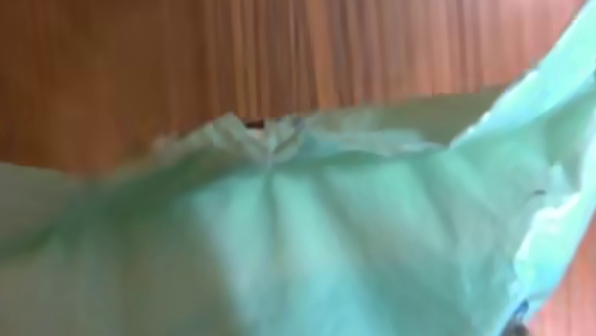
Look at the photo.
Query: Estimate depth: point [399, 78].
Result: 5.4 inches.
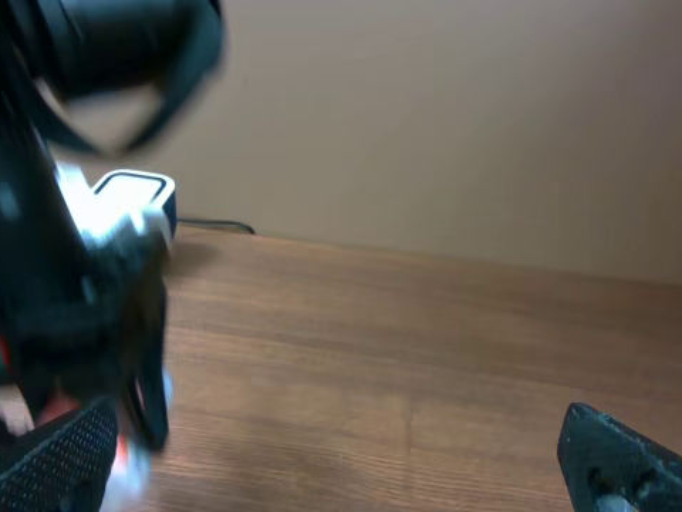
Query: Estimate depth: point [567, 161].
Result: 23.1 inches.
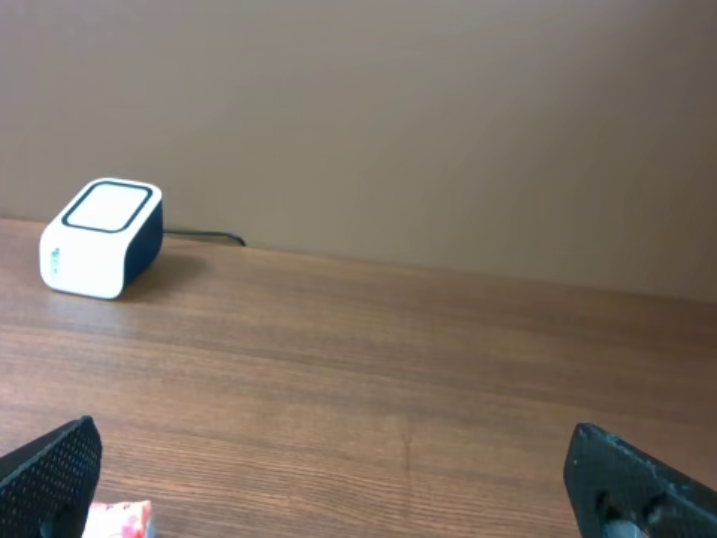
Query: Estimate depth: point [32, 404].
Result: 13.2 inches.
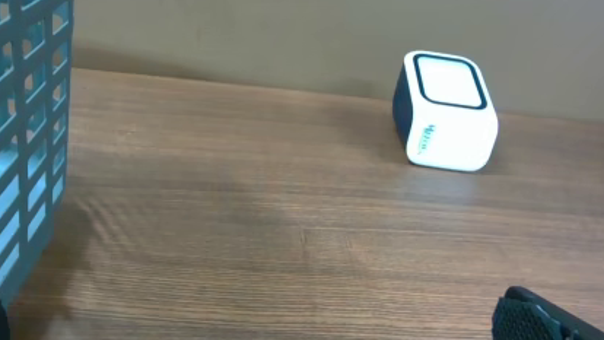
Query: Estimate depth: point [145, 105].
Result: 20.4 inches.
